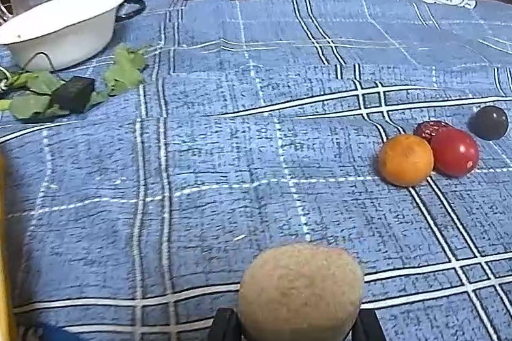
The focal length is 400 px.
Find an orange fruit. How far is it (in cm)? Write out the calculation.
Position in the image: (406, 158)
Opposite edges: (377, 160), (433, 160)
Size in pixels = 433 - 377 = 56 px
Actual size ≈ 3.3 cm
Distance from the camera = focal length * actual size / size in pixels = 400 * 3.3 / 56 = 23.6 cm
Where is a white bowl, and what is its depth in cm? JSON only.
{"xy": [62, 31], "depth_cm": 29.2}
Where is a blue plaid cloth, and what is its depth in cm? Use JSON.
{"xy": [142, 205], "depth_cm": 21.1}
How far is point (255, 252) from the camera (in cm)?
19.1
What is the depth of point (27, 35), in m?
0.34
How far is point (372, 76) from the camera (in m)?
0.31
